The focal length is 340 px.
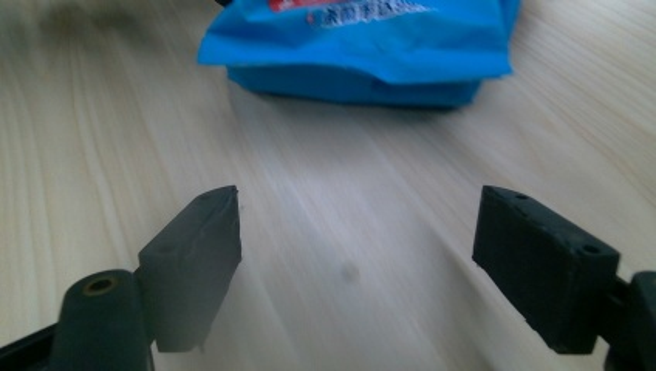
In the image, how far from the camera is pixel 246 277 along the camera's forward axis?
0.12m

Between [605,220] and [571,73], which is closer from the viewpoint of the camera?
[605,220]

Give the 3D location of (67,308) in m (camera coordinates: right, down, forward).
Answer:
(-0.042, 0.020, 0.053)

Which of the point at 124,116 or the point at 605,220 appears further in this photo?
the point at 124,116

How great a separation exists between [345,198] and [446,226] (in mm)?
38

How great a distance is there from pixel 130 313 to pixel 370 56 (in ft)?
0.39

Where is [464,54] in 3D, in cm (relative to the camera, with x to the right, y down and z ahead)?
(5.6, -5.3, 13.5)

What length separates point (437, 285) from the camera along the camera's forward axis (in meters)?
0.11

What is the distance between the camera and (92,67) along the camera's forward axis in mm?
177

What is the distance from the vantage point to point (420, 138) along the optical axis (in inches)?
5.69

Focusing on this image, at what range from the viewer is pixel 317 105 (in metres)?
0.16

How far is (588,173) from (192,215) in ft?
0.48

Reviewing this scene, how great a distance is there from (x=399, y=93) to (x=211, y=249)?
0.10 metres

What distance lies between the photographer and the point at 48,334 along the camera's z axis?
57 millimetres

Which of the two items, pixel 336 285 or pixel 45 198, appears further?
pixel 45 198

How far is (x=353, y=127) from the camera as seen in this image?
0.15 m

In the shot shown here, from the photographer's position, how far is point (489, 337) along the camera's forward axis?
102 mm
